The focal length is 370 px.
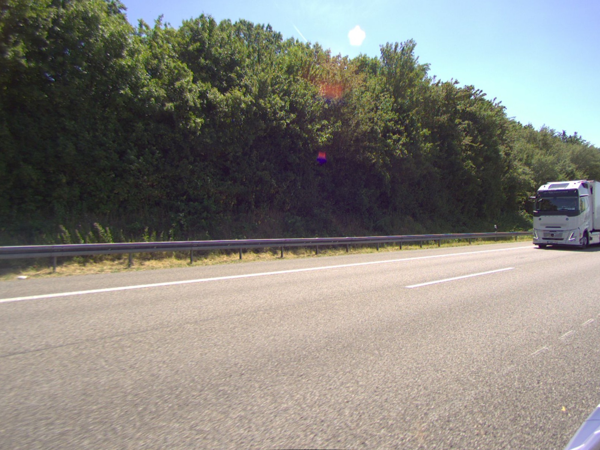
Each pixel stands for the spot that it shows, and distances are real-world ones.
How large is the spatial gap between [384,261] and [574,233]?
14273 mm

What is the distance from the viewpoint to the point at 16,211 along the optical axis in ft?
43.9

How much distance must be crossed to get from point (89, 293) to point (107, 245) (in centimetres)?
407

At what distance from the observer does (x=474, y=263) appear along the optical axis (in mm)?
12531

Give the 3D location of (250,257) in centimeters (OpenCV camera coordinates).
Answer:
(-199, 128, 1520)

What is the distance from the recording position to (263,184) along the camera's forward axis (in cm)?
1953

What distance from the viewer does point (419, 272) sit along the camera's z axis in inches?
417

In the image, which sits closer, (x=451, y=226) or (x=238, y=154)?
(x=238, y=154)

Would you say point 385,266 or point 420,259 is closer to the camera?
point 385,266

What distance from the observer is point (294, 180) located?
21.0m

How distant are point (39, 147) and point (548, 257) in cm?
2045

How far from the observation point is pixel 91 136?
1497cm

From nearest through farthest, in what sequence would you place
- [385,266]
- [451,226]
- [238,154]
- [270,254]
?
[385,266]
[270,254]
[238,154]
[451,226]

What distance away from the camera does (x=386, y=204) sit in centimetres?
2886

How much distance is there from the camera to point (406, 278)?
30.8 feet

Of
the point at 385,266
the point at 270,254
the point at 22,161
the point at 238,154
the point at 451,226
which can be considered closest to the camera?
the point at 385,266

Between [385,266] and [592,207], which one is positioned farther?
[592,207]

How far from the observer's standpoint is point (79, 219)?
48.0 feet

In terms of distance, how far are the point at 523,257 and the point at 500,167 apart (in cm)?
2595

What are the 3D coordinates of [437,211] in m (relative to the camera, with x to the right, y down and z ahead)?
(11.30, -1.07, 30.25)

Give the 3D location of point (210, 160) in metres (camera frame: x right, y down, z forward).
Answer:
(-4.41, -3.06, 18.51)

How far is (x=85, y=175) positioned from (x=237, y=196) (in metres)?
7.61

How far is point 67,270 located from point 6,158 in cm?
487
